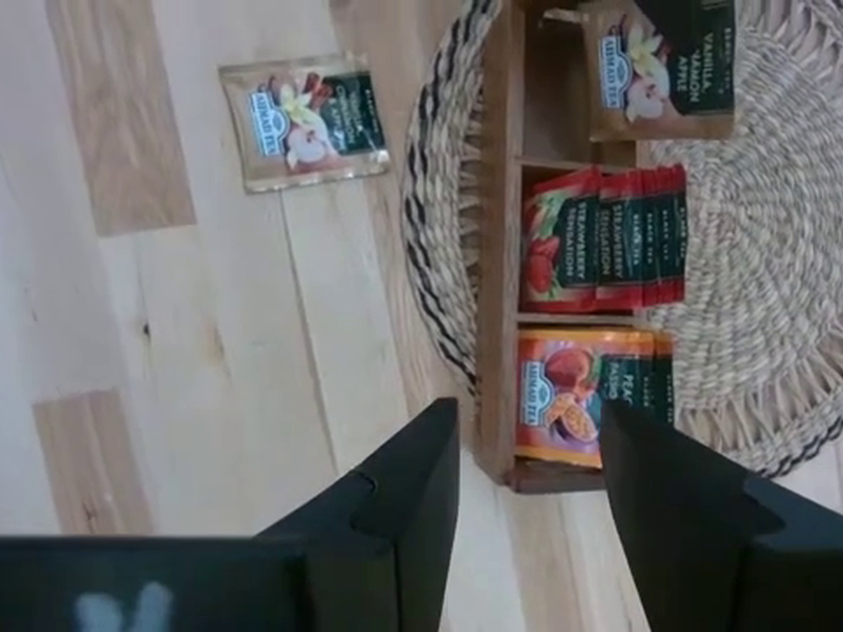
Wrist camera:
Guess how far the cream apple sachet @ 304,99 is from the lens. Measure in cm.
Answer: The depth is 29.9 cm.
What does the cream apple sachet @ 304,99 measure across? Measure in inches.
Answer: About 2.9 in, judging by the image.
